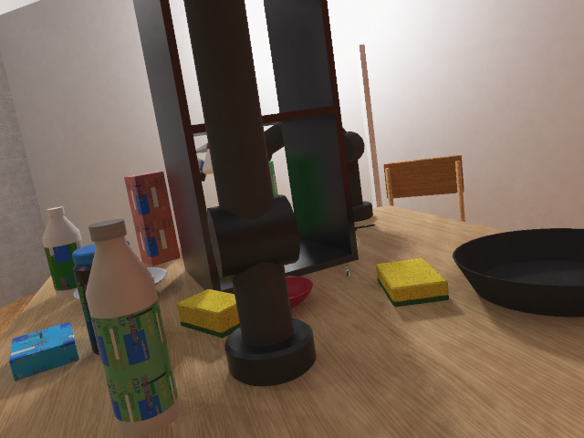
[INFO] sensor-to-spot at pixel (292, 307) distance (centimeters): 62.8
[INFO] sensor-to-box at (43, 350) distance (centimeters): 54.8
[INFO] sensor-to-bottle at (130, 335) distance (centimeters): 38.3
[INFO] sensor-to-spot at pixel (162, 197) distance (centimeters): 99.4
[INFO] sensor-to-spot at pixel (351, 173) distance (centimeters): 113.6
[INFO] sensor-to-spot at pixel (417, 315) distance (centimeters): 56.7
